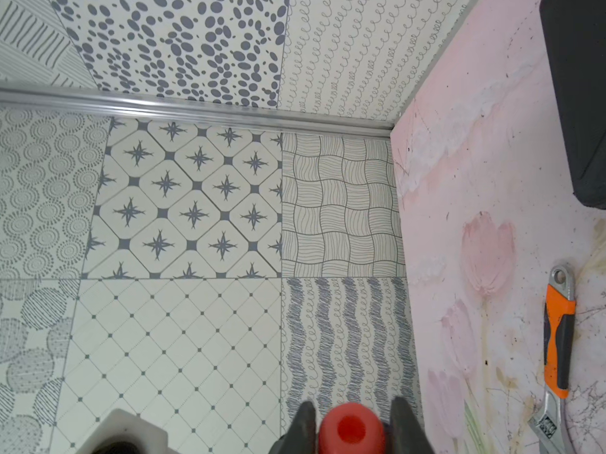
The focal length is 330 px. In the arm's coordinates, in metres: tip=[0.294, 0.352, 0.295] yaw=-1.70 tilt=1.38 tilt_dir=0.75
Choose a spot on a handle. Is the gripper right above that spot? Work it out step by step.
Handle: pixel (350, 432)
Going straight down, the gripper lands: right of the picture
Gap right in the picture ≈ 0.008 m (measured parallel to the ground, though from here the point appears left of the landing spot)
Gap up in the picture ≈ -0.001 m
Picture right, in the arm's axes = (cos(yaw), sin(yaw)) = (cos(-1.70), sin(-1.70)) = (-0.129, -0.992)
Picture up, in the arm's axes = (-sin(yaw), cos(yaw)) = (0.992, -0.129)
Move = gap right · picture right + gap up · picture up = 0.008 · (-0.129, -0.992) + (-0.001) · (0.992, -0.129) = (-0.002, -0.008) m
Goal = tip + move = (0.294, 0.352) + (-0.002, -0.008) = (0.292, 0.344) m
Length of the move = √((-0.002)² + (-0.008)²) = 0.008 m
Lined up (within 0.02 m)? 0.008 < 0.02, so yes
